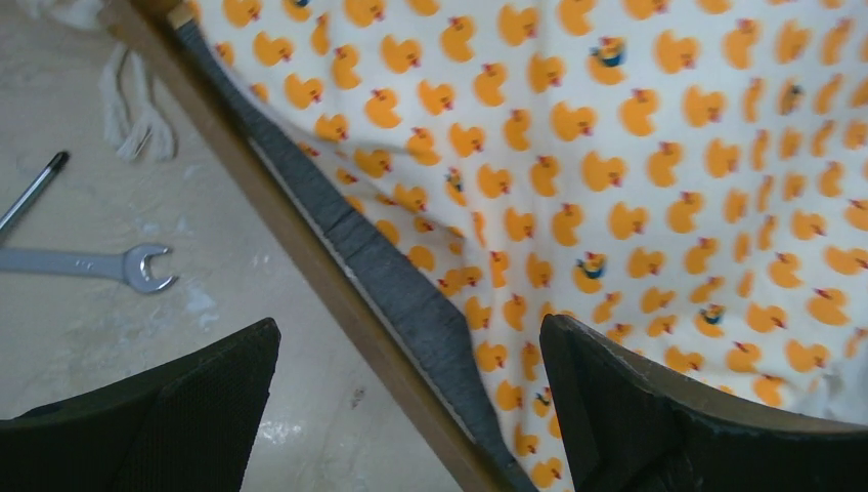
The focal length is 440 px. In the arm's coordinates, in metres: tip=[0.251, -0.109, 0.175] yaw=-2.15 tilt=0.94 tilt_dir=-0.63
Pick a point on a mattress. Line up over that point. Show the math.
Mattress: pixel (407, 299)
Where the gripper would land: (413, 312)
Offset right in the picture ≈ -0.002 m
Offset up in the picture ≈ 0.007 m
Picture right, in the arm's axes = (cos(yaw), sin(yaw)) = (cos(-2.15), sin(-2.15)) = (-0.547, -0.837)
Picture up, in the arm's axes = (-sin(yaw), cos(yaw)) = (0.837, -0.547)
Move = offset right · picture right + offset up · picture up = -0.002 · (-0.547, -0.837) + 0.007 · (0.837, -0.547) = (0.007, -0.002) m
Goal = tip + move = (0.251, -0.109) + (0.007, -0.002) = (0.258, -0.111) m
Length of the move = √(0.007² + (-0.002)²) = 0.007 m
Lined up to begin with (within 0.02 m)? 0.007 < 0.02, so yes
